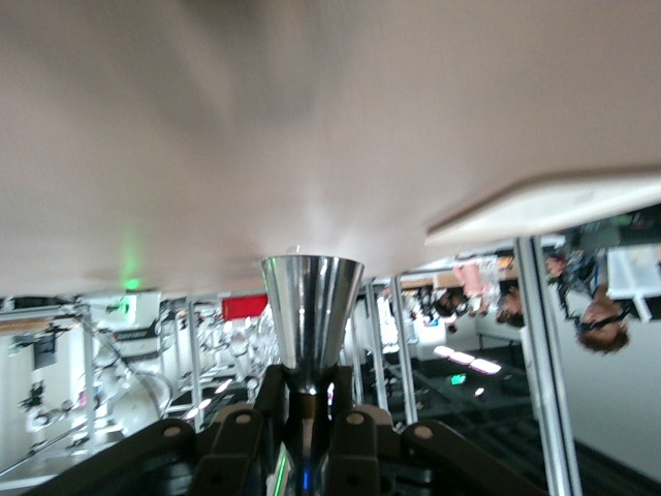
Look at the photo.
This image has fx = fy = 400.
Compute the depth of the steel jigger at (311, 307) in camera coordinates. Tell me briefly. About 13.5 centimetres from the camera.
Taking 73 centimetres as the threshold, is pixel (472, 187) beyond it from the camera? no
What's the depth of pixel (415, 129) in this frame? Tell me briefly. That's 22.3 centimetres.
Can you tell me whether pixel (323, 313) or pixel (29, 236) is closer to the camera? Tell me briefly. Pixel (323, 313), it seems.
depth check: pixel (121, 396) beyond pixel (241, 408)? yes
Please report the distance between the lens and pixel (332, 334). Tell me briefly. The camera is 14.0 centimetres from pixel (332, 334).
